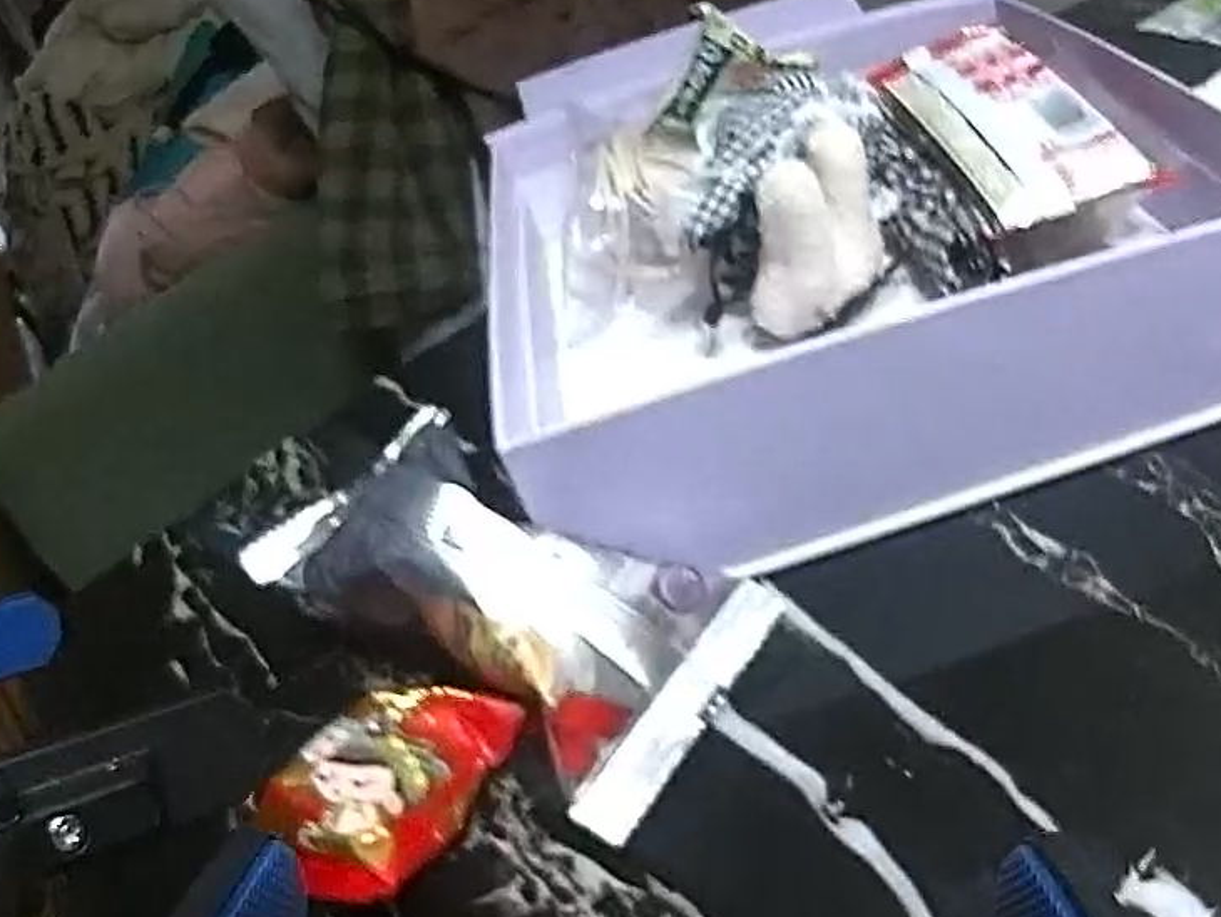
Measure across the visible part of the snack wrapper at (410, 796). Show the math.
Physical span: about 3.6 cm
Opposite edges: (341, 717), (451, 842)
Span in pixels = sqrt((451 - 341)^2 + (842 - 717)^2) = 167 px
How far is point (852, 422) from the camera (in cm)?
23.2
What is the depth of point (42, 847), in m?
0.112
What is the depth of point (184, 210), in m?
0.989
